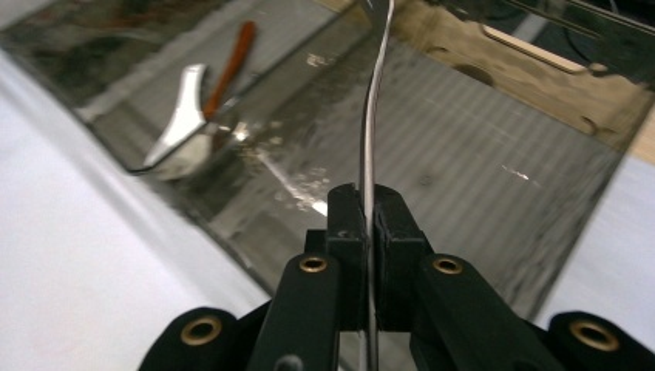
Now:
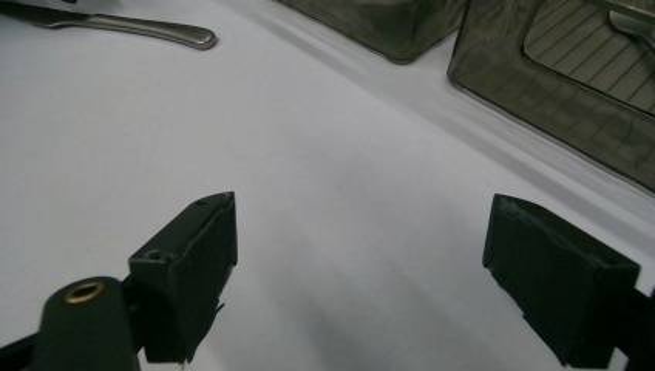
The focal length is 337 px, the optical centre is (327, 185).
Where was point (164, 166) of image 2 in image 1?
out of view
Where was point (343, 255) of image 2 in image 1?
out of view
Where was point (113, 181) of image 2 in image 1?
out of view
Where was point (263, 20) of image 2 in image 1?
[85, 165]
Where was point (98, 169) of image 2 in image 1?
out of view
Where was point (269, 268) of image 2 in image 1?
out of view
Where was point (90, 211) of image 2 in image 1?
out of view
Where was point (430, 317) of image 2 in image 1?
out of view
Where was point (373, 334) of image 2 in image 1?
out of view
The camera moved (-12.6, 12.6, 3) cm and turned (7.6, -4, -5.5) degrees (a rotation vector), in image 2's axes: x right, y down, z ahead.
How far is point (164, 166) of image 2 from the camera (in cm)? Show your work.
In image 1: out of view, so can't triangulate
Depth by eye ≈ 17.1 cm
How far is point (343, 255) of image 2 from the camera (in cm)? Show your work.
In image 1: out of view, so can't triangulate
Depth by eye ≈ 13.7 cm
